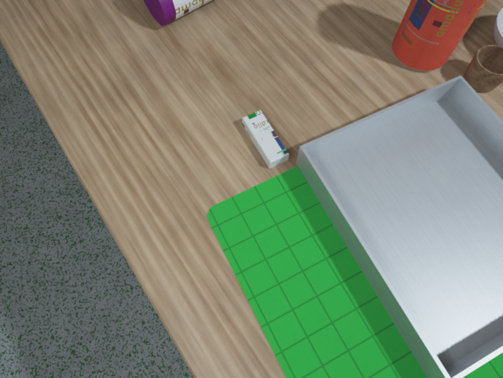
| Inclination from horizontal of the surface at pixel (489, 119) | 90 degrees |
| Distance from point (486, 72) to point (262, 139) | 247 millimetres |
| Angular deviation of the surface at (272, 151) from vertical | 90 degrees |
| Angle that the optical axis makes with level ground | 66 degrees |
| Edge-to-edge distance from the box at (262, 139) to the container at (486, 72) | 226 millimetres |
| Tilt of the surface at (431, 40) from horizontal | 90 degrees |
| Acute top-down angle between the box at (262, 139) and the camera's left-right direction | 62 degrees |
